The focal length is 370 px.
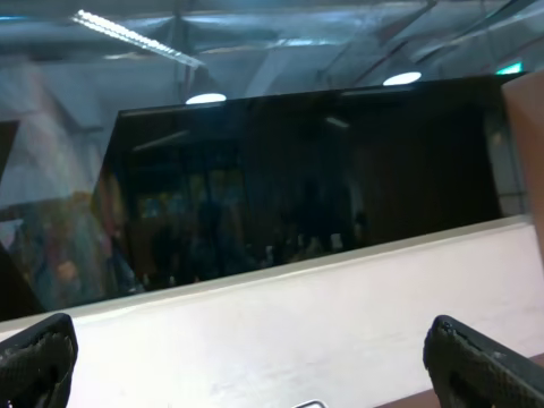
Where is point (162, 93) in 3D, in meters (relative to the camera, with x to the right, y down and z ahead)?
(-0.262, -0.264, 0.864)

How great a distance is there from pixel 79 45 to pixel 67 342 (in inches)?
36.18

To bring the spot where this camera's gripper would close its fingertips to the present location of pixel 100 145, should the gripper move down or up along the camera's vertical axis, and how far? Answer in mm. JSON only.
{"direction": "up", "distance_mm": 167}

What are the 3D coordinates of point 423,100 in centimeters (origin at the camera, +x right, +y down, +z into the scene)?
(42.4, -29.2, 106.3)

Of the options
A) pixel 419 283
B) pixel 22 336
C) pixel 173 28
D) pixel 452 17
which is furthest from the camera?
pixel 452 17

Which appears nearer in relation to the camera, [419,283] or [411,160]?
[419,283]

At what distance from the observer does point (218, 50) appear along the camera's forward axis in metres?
0.92

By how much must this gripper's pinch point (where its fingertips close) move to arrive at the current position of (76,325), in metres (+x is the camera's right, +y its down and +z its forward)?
(-0.402, 0.221, 0.645)

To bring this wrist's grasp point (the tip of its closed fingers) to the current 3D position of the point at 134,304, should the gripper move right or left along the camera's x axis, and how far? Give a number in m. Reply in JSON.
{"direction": "left", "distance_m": 0.294}

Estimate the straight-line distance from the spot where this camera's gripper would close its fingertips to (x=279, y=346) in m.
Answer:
0.82

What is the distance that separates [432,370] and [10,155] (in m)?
0.91

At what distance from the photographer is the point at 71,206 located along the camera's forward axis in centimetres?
78.5

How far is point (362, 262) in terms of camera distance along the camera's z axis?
93.2 cm

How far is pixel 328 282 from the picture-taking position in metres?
0.90

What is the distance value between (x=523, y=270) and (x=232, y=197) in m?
0.84

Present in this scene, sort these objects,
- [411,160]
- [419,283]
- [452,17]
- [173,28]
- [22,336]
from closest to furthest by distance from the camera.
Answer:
[22,336] < [173,28] < [419,283] < [411,160] < [452,17]

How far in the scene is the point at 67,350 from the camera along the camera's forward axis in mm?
93

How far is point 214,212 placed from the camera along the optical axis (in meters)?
0.88

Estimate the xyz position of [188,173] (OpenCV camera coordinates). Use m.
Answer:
(-0.198, -0.071, 0.864)

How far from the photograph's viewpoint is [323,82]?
3.242 ft

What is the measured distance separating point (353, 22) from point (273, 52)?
25.9cm

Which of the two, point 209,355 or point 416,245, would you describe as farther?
point 416,245

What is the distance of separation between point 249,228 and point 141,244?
0.26 metres

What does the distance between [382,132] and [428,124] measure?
0.15 m

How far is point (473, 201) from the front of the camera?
107.7 centimetres

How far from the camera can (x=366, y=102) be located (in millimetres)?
1015

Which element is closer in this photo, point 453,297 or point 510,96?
point 453,297
